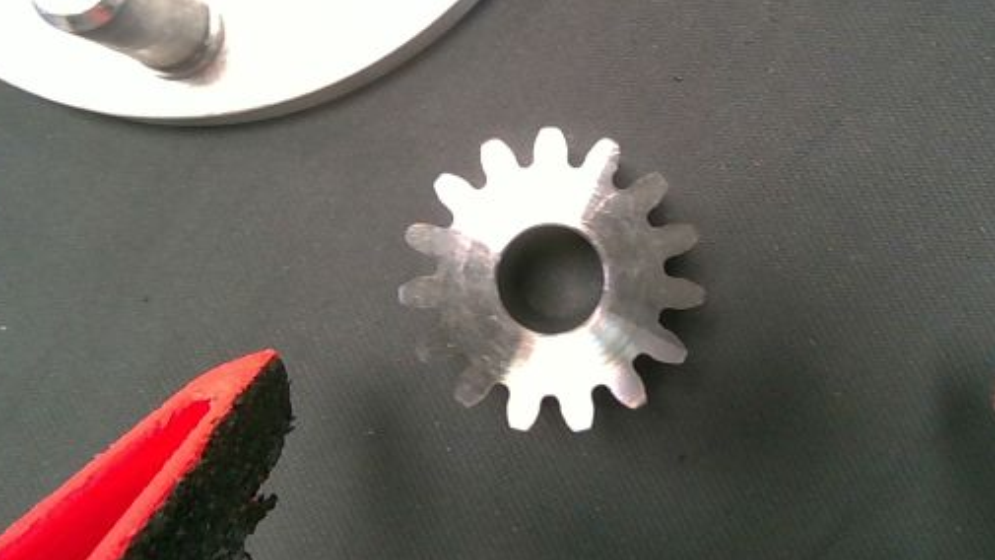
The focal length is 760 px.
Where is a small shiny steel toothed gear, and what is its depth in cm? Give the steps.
Position in the image: (554, 192)
Opposite edges: (480, 148), (627, 404)
Size in the image = √((627 − 480)² + (404 − 148)²) = 295 px
Physical size ≈ 4.0 cm
Depth = focal length × physical size / size in the image = 760 × 4.0 / 295 = 10.3 cm
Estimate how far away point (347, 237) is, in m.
0.127
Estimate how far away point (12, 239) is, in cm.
12.8
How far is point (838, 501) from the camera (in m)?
0.123
